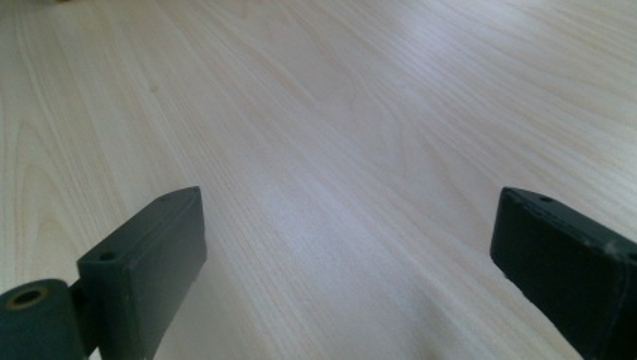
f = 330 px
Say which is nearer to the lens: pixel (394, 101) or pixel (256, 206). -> Looks like pixel (256, 206).
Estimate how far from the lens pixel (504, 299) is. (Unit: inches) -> Maybe 5.2 in.
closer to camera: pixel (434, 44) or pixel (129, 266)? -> Pixel (129, 266) sits closer.
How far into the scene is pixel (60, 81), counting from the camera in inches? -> Roughly 8.8 in.
